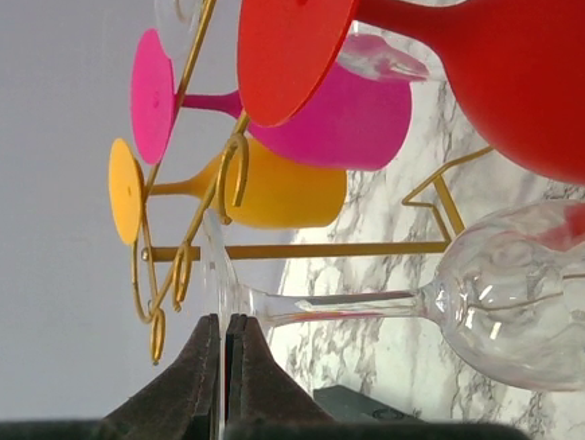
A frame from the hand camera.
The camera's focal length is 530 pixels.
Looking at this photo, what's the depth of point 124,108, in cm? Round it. 64 cm.
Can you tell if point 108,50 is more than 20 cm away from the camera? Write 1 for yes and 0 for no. 1
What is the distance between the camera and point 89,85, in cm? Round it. 60 cm.
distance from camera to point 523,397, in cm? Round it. 49 cm.
